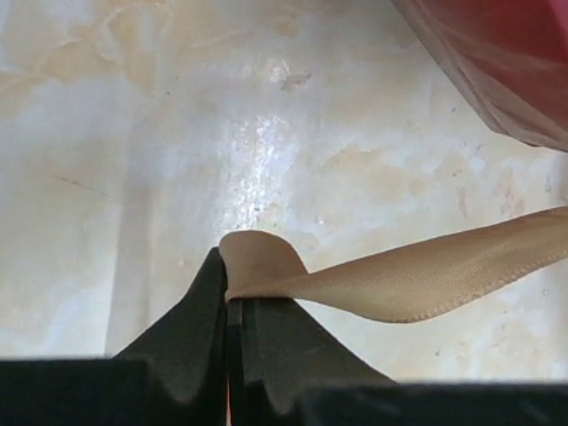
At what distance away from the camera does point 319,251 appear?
206 millimetres

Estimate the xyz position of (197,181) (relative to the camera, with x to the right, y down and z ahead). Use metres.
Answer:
(-0.026, -0.009, 0.180)

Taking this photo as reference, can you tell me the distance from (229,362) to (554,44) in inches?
2.66

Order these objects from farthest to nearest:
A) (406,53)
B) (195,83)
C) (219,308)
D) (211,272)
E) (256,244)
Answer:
(406,53), (195,83), (256,244), (211,272), (219,308)

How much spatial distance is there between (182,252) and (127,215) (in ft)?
0.070

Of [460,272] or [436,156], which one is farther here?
[436,156]

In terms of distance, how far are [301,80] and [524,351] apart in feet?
0.511

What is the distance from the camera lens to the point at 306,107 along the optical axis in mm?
187

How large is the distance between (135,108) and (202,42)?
26mm

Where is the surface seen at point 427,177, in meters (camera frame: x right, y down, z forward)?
(0.049, -0.012, 0.214)

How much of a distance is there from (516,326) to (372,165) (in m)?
0.103

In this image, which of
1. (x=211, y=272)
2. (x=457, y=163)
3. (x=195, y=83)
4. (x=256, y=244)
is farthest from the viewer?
(x=457, y=163)

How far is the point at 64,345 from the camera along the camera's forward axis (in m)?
0.180

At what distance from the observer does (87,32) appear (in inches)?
6.08

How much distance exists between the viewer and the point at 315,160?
19.4cm

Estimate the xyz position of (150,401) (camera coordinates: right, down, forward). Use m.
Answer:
(-0.008, 0.011, 0.035)

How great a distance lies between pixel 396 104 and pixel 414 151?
0.061ft

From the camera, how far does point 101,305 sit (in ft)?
0.593

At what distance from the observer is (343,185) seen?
0.660 feet

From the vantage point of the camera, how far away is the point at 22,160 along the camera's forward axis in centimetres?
15.8

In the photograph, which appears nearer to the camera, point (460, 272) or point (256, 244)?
point (460, 272)

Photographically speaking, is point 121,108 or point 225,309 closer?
point 225,309

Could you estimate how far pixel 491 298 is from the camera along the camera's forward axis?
245mm
